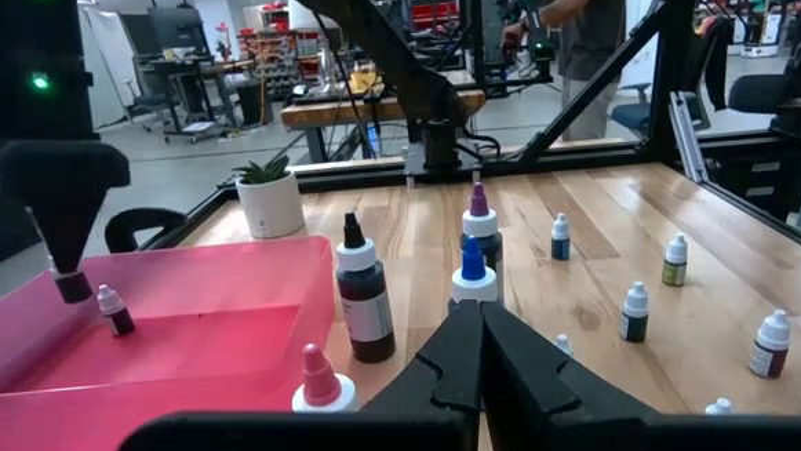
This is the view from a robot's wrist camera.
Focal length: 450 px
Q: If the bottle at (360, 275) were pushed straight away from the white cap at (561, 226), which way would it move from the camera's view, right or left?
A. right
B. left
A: B
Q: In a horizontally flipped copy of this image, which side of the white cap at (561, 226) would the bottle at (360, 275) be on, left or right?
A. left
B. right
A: B
